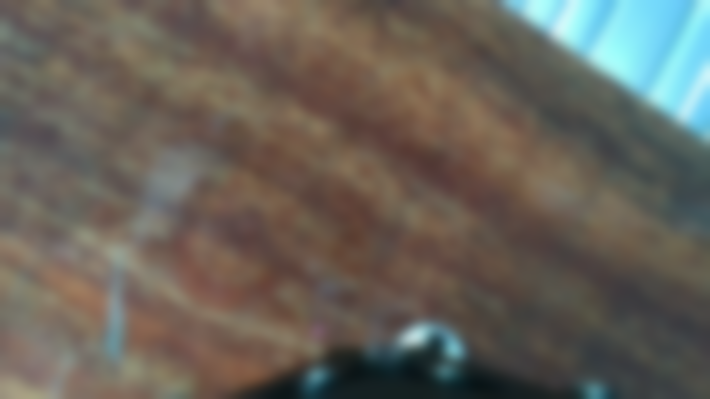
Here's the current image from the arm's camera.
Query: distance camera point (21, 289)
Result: Somewhere near 27.5 cm.
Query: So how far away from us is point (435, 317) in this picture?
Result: Point (435, 317) sits about 30.7 cm away.
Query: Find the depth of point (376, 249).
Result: About 29.9 cm.
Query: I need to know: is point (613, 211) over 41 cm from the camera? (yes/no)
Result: no
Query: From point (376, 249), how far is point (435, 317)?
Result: It's about 4.3 cm.
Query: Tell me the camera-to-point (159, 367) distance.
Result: Maybe 28.7 cm.
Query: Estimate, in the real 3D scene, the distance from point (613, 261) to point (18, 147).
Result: Roughly 26.7 cm in a straight line.
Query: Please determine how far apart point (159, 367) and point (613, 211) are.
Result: Best guess: 21.8 cm.
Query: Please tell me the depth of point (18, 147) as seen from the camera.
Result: Around 27.0 cm.
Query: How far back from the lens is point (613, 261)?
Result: 32.0 cm from the camera.
